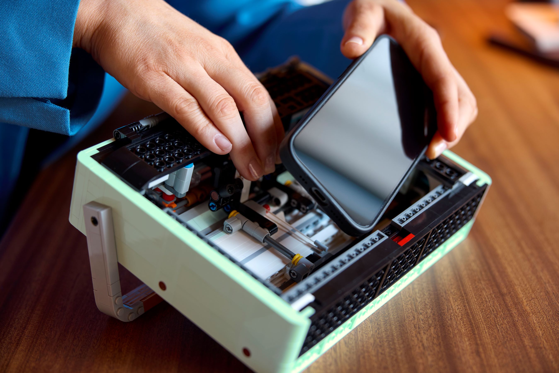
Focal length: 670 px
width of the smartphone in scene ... 8 centimetres
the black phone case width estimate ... 9 centimetres
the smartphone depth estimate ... 47 centimetres
